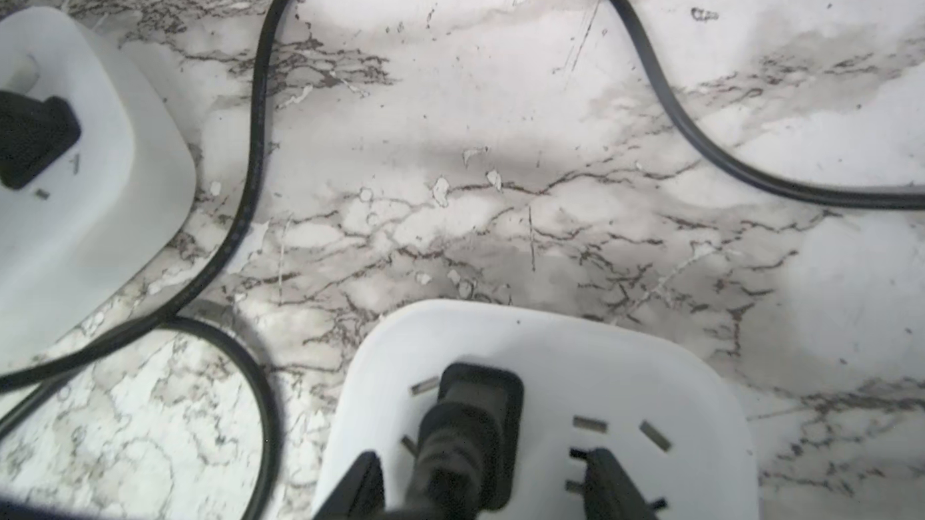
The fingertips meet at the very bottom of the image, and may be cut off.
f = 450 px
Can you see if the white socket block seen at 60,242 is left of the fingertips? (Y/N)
Y
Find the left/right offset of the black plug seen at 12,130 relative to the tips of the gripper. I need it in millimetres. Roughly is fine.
left 142 millimetres
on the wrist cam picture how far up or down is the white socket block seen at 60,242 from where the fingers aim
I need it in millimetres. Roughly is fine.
up 24 millimetres
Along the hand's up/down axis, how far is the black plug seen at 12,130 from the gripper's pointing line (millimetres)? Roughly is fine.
up 53 millimetres
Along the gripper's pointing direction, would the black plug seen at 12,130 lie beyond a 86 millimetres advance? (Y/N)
N
